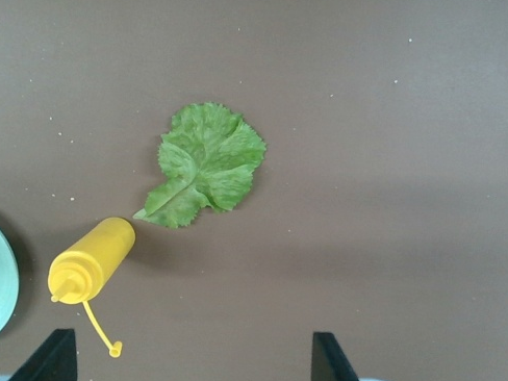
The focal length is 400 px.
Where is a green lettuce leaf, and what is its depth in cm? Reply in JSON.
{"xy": [211, 153], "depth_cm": 45.9}
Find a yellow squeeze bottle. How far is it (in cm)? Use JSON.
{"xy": [83, 268], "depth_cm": 33.9}
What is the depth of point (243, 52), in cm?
44.5
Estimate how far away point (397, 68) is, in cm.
44.6
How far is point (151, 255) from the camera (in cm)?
49.1
